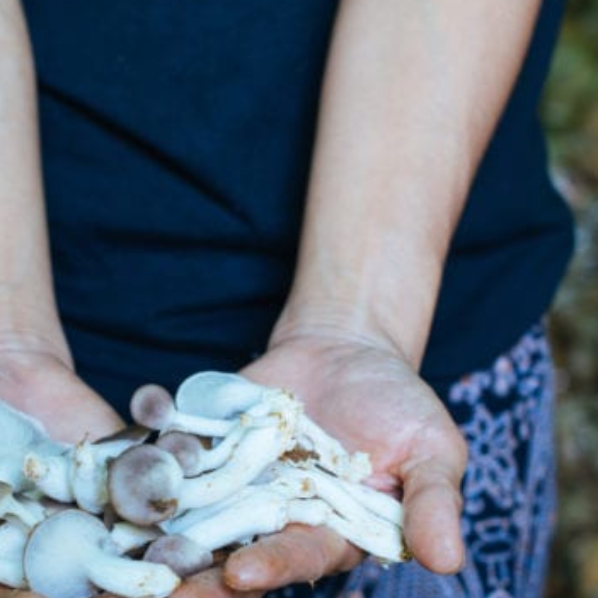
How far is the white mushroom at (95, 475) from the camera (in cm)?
92.8
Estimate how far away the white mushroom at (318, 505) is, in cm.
90.8
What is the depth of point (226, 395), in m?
0.95
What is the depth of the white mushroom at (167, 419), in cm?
94.9
